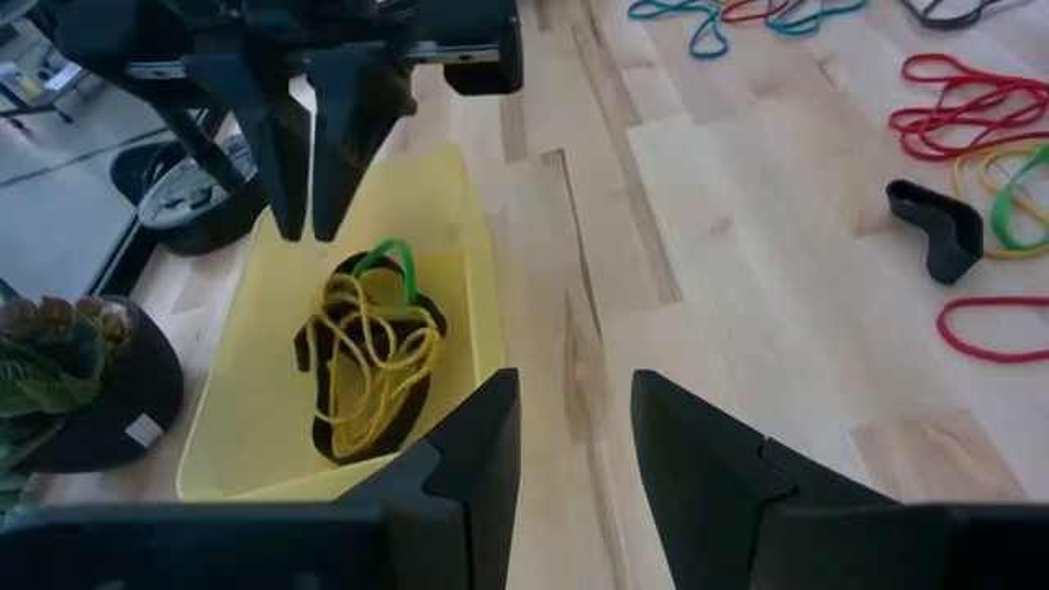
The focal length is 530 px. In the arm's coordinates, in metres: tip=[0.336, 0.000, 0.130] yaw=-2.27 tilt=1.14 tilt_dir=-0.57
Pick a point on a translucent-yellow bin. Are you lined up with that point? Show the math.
Translucent-yellow bin: at (253, 458)
Spot straight below the gripper: (651, 579)
Gap right in the image ≈ -0.162 m
Gap up in the image ≈ 0.051 m
Image right, in the arm's axes = (cos(yaw), sin(yaw)) = (cos(-2.27), sin(-2.27)) = (-0.644, -0.765)
Image up, in the arm's axes = (-sin(yaw), cos(yaw)) = (0.765, -0.644)
Move = gap right · image right + gap up · image up = -0.162 · (-0.644, -0.765) + 0.051 · (0.765, -0.644) = (0.143, 0.091) m
Target = tip + move = (0.336, 0.000) + (0.143, 0.091) = (0.479, 0.091) m
Distance to move = √(0.143² + 0.091²) = 0.169 m
Lined up (within 0.02 m)? 0.169 ≥ 0.02, so no
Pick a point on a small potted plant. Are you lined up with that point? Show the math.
Small potted plant: at (89, 361)
Spot straight below the gripper: (651, 579)
Gap right in the image ≈ -0.247 m
Gap up in the image ≈ 0.095 m
Image right, in the arm's axes = (cos(yaw), sin(yaw)) = (cos(-2.27), sin(-2.27)) = (-0.644, -0.765)
Image up, in the arm's axes = (-sin(yaw), cos(yaw)) = (0.765, -0.644)
Move = gap right · image right + gap up · image up = -0.247 · (-0.644, -0.765) + 0.095 · (0.765, -0.644) = (0.232, 0.128) m
Target = tip + move = (0.336, 0.000) + (0.232, 0.128) = (0.568, 0.128) m
Distance to move = √(0.232² + 0.128²) = 0.265 m
Lined up (within 0.02 m)? 0.265 ≥ 0.02, so no
